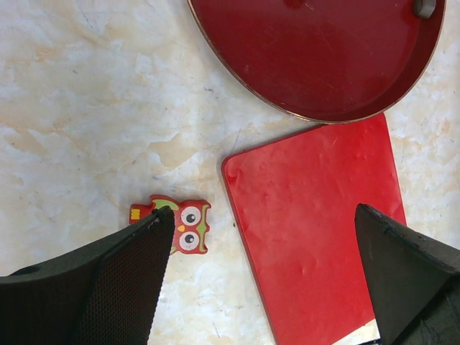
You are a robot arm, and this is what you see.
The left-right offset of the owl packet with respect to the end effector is 6.8 centimetres left.
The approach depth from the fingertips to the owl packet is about 7.2 centimetres.
